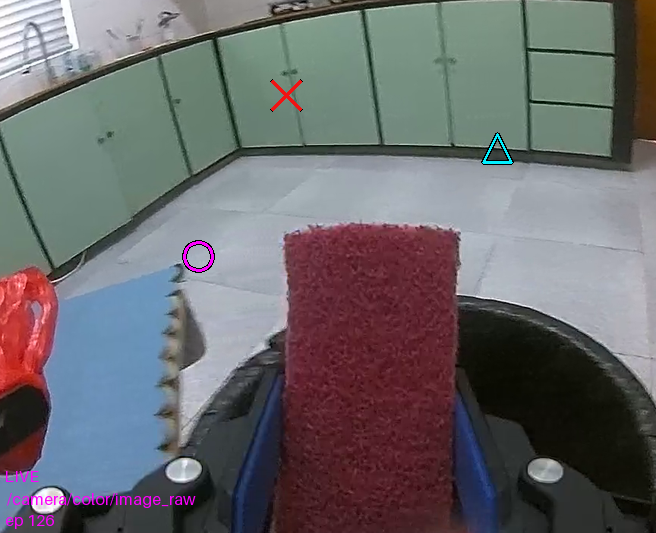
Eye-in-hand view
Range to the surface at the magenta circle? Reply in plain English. Roughly 1.68 metres.
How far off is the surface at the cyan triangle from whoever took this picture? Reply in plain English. It's roughly 1.89 metres from the lens.
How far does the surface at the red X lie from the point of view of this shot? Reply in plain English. I'd estimate 2.27 metres.
